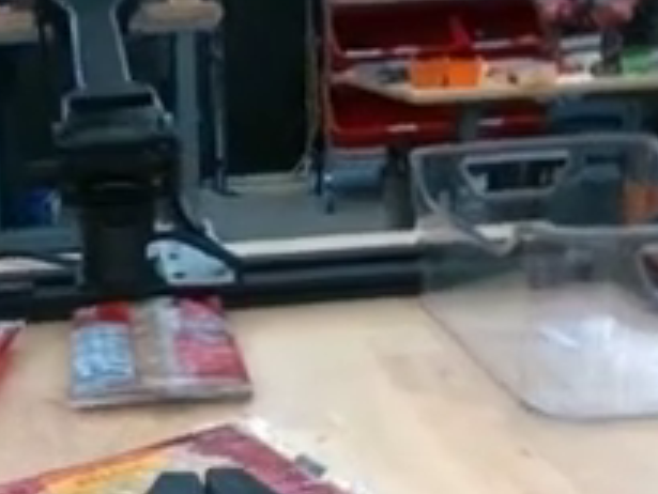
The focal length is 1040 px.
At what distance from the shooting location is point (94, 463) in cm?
47.3

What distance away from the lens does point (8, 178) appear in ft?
9.199

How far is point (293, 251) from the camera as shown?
80.8 cm

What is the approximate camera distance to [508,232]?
0.572m

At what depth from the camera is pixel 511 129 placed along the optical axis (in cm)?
330.1

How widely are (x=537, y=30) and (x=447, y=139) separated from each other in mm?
638

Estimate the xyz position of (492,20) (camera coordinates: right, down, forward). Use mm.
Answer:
(542, -789, 3958)

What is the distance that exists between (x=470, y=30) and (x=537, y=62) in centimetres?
60.3

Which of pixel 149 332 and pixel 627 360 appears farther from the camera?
pixel 149 332

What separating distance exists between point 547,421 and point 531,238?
3.86 inches

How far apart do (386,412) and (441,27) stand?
3542 millimetres

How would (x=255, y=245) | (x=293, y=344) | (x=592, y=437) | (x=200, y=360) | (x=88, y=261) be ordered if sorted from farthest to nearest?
(x=255, y=245), (x=88, y=261), (x=293, y=344), (x=200, y=360), (x=592, y=437)

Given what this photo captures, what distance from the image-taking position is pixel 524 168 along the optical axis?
30.33 inches

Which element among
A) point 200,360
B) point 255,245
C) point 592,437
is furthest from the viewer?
point 255,245

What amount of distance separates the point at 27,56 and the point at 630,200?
2.341 metres

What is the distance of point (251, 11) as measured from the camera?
423.0cm

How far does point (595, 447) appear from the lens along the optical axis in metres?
0.542

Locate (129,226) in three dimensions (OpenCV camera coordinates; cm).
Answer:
(-14.1, -1.5, 72.6)

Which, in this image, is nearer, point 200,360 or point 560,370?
point 560,370

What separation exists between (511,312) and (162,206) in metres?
0.275

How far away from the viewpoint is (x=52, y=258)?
2.623 ft

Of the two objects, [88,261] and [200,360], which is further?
[88,261]

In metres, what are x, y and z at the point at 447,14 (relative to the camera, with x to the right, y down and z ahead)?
(0.392, -0.824, 3.980)
